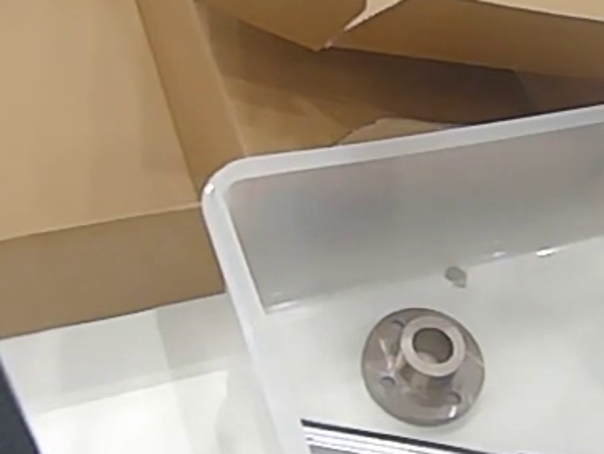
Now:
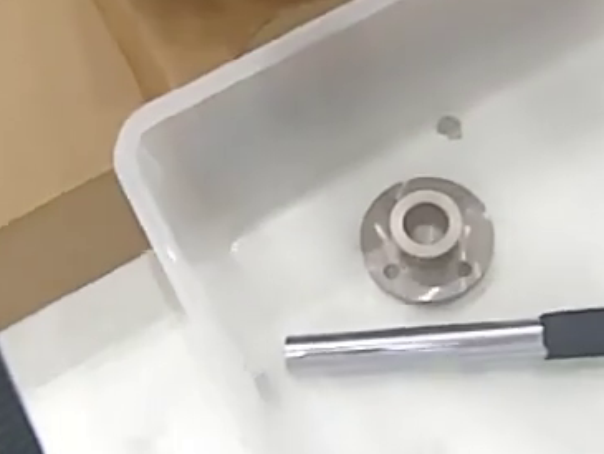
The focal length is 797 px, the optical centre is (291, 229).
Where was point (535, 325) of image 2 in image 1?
out of view
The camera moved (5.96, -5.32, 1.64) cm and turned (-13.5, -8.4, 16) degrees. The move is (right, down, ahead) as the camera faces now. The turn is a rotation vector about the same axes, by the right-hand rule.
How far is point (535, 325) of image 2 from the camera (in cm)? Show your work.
In image 1: out of view, so can't triangulate
Depth by eye ≈ 31.3 cm
